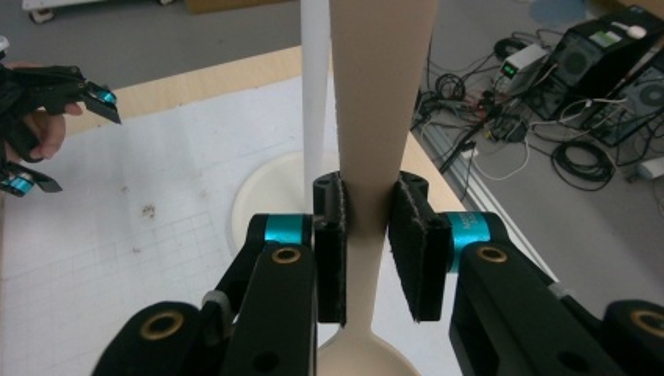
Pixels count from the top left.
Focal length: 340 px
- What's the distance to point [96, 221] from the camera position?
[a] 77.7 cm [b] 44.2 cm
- b
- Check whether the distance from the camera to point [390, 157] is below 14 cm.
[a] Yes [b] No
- a
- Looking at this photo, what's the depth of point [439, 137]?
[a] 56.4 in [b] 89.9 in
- a
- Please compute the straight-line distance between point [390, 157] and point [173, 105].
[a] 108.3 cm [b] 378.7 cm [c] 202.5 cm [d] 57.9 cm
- d
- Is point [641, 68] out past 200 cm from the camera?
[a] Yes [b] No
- b
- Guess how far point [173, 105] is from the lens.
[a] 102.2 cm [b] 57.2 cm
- b
